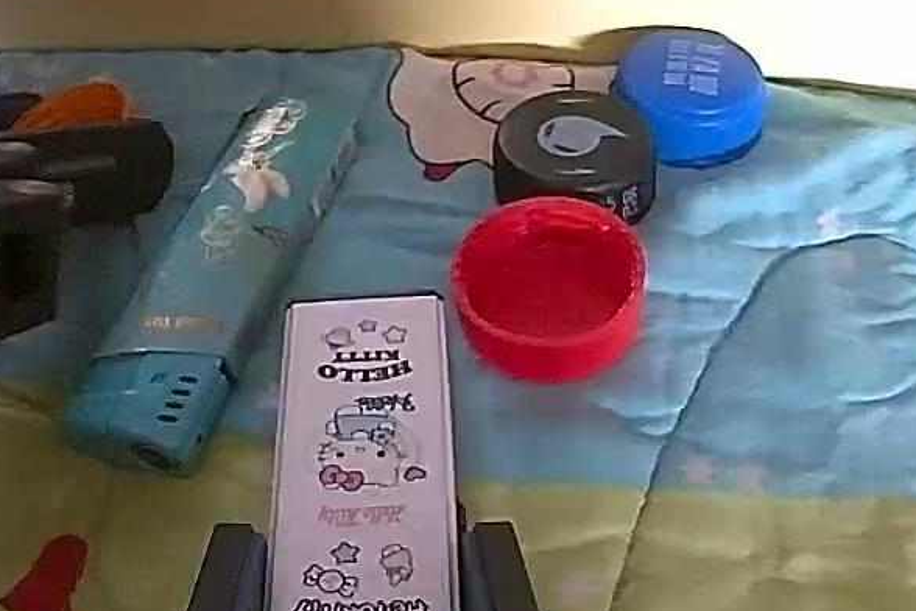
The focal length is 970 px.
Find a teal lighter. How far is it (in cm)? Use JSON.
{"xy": [234, 267], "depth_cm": 16.2}
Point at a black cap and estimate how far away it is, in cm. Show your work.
Location: (572, 158)
Edges: (496, 138), (658, 164)
Apparent span = √((658 - 496)² + (164 - 138)²) = 164 px
Actual span ≈ 2.9 cm
Depth = focal length · actual span / apparent span = 970 · 2.9 / 164 = 17.2 cm
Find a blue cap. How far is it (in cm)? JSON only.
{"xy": [689, 95], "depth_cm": 16.7}
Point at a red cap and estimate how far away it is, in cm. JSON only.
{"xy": [549, 290], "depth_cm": 15.1}
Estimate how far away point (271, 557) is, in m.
0.12
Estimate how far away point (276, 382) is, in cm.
15.4
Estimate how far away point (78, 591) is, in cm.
13.6
